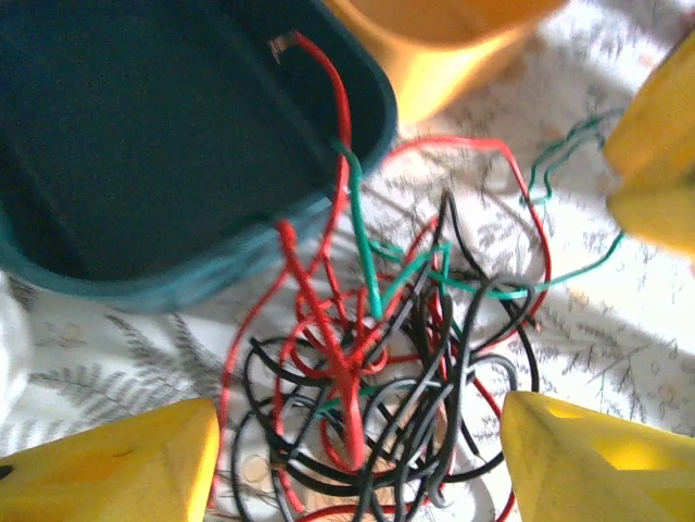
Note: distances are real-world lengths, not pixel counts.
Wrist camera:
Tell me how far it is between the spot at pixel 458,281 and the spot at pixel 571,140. About 14.9 cm, straight-line.
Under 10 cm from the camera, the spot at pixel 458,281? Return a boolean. False
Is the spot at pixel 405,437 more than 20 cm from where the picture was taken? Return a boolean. False
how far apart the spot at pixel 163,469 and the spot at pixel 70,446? Around 1.7 cm.
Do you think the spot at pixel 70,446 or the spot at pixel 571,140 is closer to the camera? The closer one is the spot at pixel 70,446.
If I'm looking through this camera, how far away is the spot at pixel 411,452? Looks like 16.1 cm.
